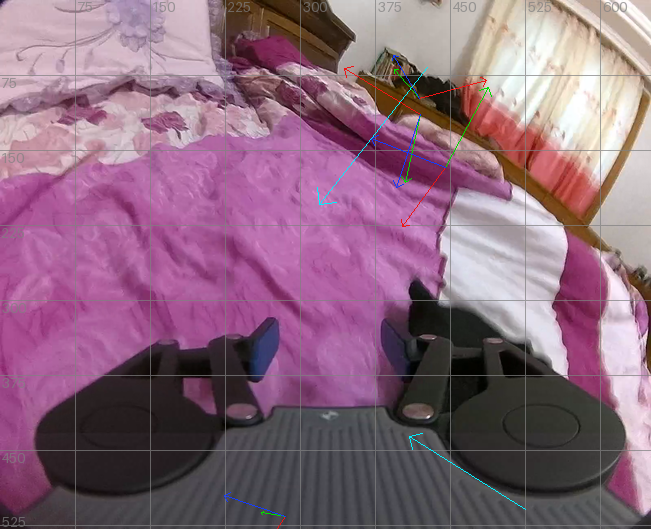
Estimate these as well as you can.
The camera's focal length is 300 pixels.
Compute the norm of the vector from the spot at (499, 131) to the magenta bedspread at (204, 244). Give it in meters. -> 2.64m
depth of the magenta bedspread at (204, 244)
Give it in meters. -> 0.23m
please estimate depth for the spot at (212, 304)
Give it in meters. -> 0.19m
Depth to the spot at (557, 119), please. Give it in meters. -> 1.82m
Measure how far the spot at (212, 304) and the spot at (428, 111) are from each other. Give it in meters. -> 2.32m
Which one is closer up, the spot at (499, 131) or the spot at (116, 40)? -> the spot at (116, 40)
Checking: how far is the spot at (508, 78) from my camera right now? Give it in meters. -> 1.93m
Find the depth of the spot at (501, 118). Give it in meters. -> 2.08m
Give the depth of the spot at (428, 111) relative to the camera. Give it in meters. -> 2.05m
